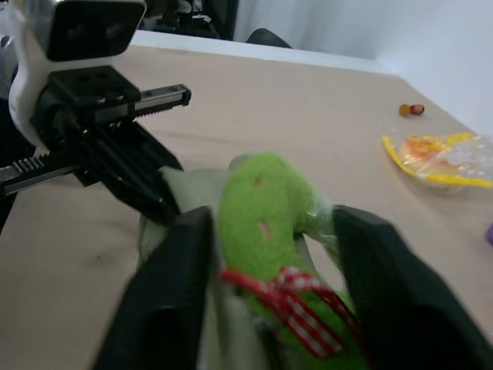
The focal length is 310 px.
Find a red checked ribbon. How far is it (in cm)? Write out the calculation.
Position in the image: (278, 294)
Edges: (278, 319), (312, 277)
Apparent span = sqrt((312 - 278)**2 + (319 - 277)**2) = 54 px
Actual span ~ 1.4 cm
Distance = focal length * actual span / apparent span = 310 * 1.4 / 54 = 8.0 cm
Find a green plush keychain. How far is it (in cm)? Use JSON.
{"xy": [267, 202], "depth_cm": 10.2}
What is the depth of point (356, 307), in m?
0.084
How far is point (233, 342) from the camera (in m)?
0.090
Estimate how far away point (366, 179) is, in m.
0.418
